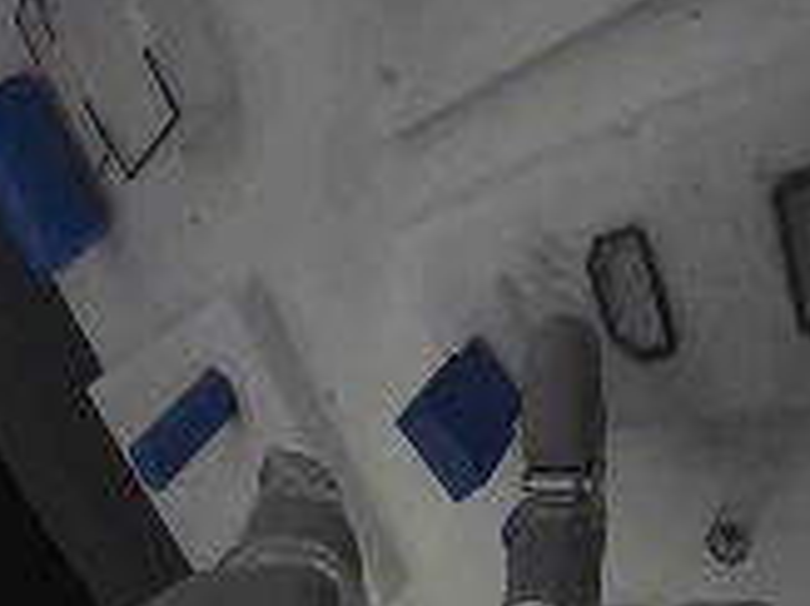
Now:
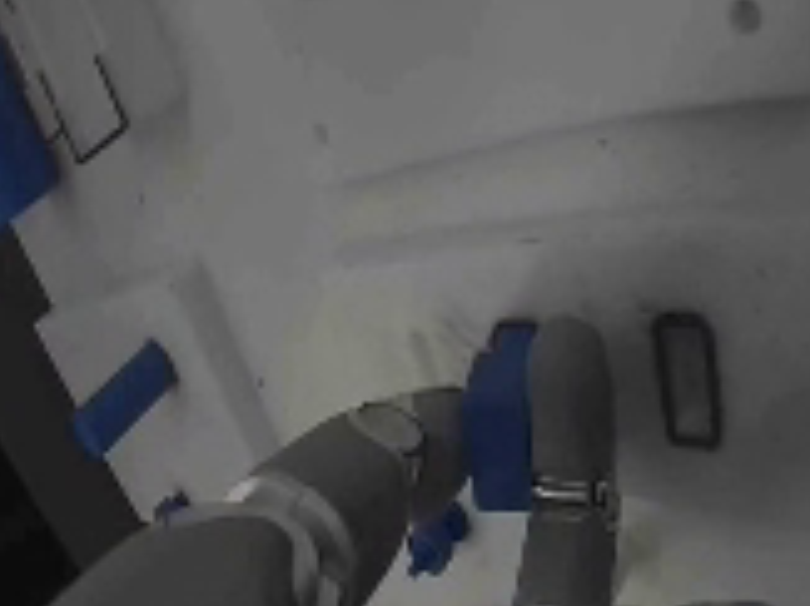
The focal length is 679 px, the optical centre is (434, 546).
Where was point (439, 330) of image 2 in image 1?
[530, 267]
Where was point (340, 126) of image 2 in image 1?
[409, 61]
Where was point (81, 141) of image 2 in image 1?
[131, 152]
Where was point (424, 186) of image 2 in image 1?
[502, 116]
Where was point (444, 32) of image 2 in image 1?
out of view
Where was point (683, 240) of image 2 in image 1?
[796, 88]
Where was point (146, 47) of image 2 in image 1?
[194, 39]
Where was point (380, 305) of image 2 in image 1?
[462, 257]
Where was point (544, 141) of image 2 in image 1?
[630, 30]
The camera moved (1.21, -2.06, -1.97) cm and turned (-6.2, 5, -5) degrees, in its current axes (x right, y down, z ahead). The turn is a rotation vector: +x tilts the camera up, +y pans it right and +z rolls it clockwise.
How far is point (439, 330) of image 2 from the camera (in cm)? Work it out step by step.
Match in image 1: (530, 267)
Lens distortion: too large to triangulate
Estimated depth ~ 15.4 cm
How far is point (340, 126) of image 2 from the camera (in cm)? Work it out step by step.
Match in image 1: (409, 61)
Lens distortion: too large to triangulate
Estimated depth ~ 13.5 cm
